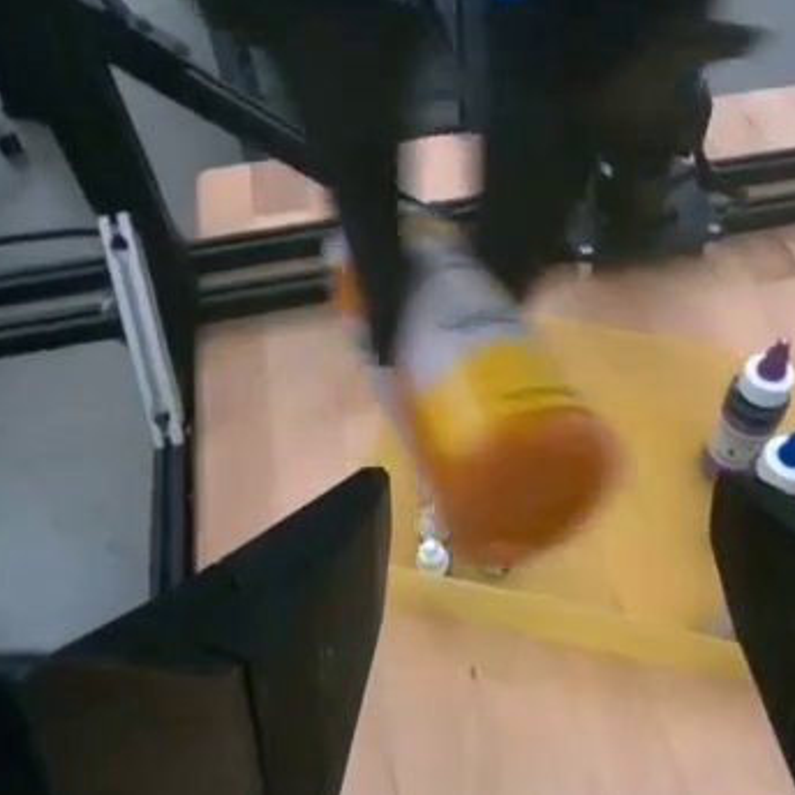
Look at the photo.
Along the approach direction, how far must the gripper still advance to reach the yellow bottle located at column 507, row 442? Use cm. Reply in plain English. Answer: The forward offset of the yellow bottle located at column 507, row 442 from the gripper's fingertips along the tool axis is 1.7 centimeters.
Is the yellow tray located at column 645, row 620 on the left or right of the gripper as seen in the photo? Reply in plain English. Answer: The side of the gripper that the yellow tray located at column 645, row 620 is on is the right.
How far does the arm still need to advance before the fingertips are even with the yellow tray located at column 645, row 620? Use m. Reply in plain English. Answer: The fingertips would draw even with the yellow tray located at column 645, row 620 after a forward move of 0.252 meters.
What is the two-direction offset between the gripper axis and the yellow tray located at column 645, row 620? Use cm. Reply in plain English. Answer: The alignment correction needed for the yellow tray located at column 645, row 620 in the end effector's frame is 7.8 centimeters right and 21.4 centimeters down.
